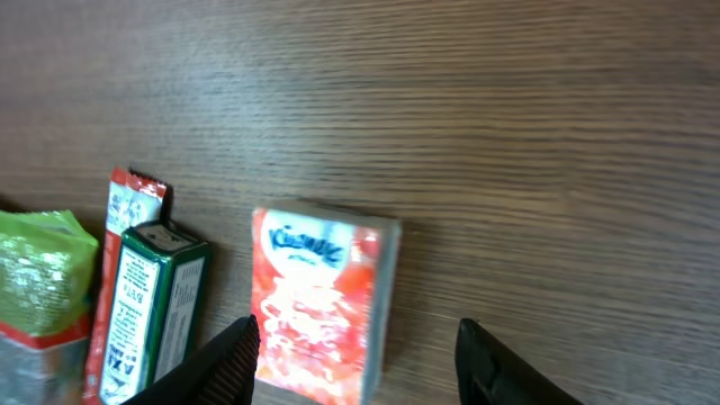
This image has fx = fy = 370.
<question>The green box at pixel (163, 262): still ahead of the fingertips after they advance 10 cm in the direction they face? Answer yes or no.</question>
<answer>No.</answer>
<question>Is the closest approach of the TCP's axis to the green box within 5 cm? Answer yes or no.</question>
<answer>No.</answer>
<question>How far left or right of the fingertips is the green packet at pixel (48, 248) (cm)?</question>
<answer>17.0 cm left.</answer>
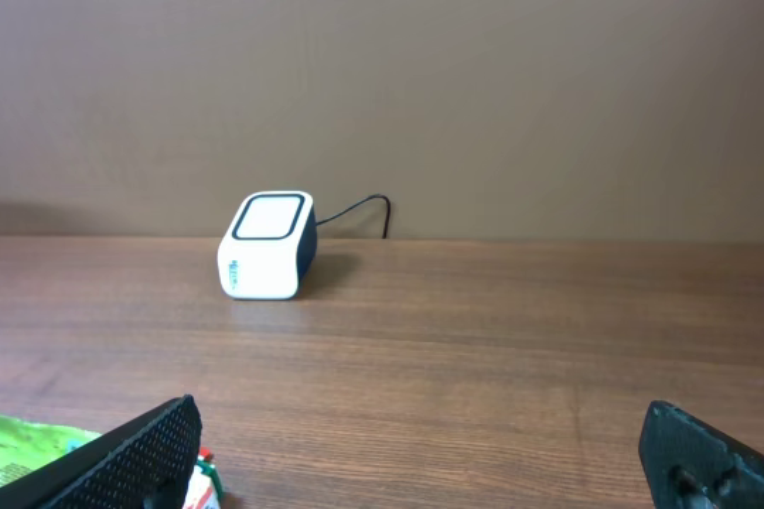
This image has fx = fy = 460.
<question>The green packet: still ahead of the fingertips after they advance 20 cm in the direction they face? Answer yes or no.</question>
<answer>No.</answer>
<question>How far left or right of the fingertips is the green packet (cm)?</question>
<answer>26.6 cm left.</answer>
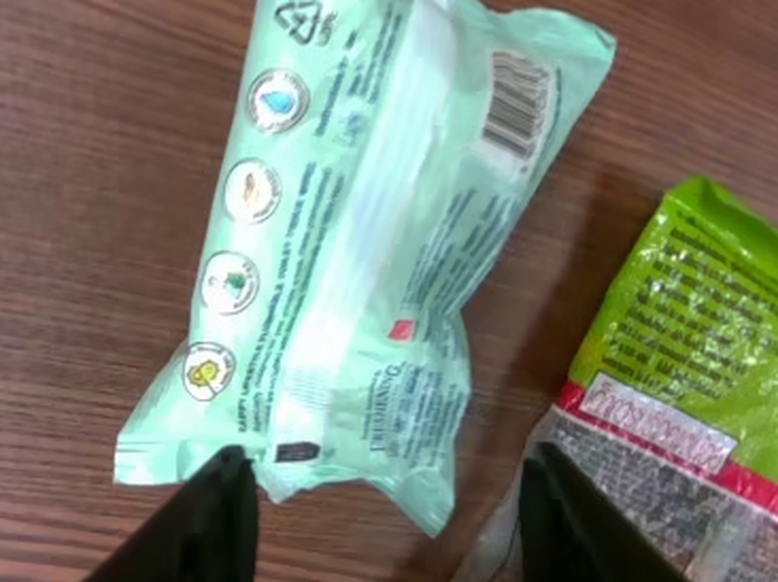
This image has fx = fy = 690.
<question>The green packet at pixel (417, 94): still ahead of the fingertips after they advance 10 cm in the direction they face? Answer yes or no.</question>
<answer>No.</answer>
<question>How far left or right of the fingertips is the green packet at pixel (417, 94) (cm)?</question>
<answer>0.6 cm right.</answer>
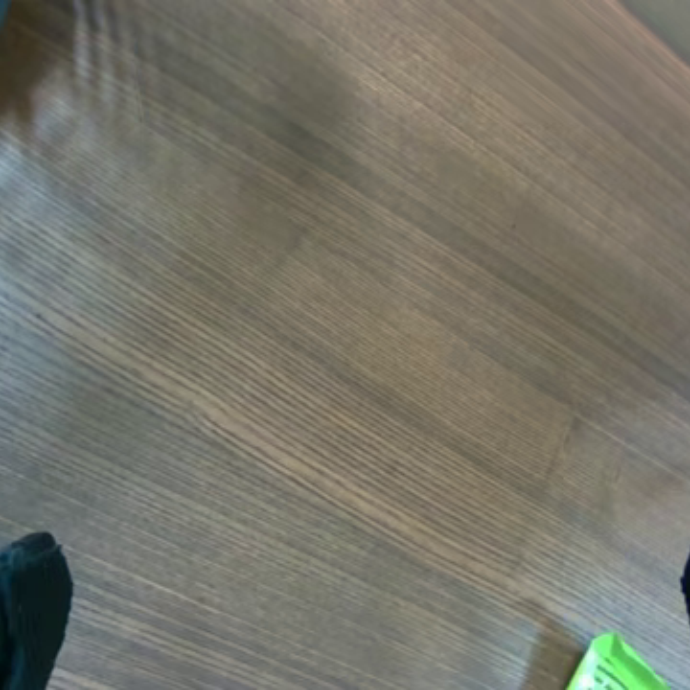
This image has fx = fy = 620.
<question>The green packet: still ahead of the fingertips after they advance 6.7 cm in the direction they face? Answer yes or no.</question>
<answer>Yes.</answer>
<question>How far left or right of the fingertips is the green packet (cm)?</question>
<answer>9.8 cm right.</answer>
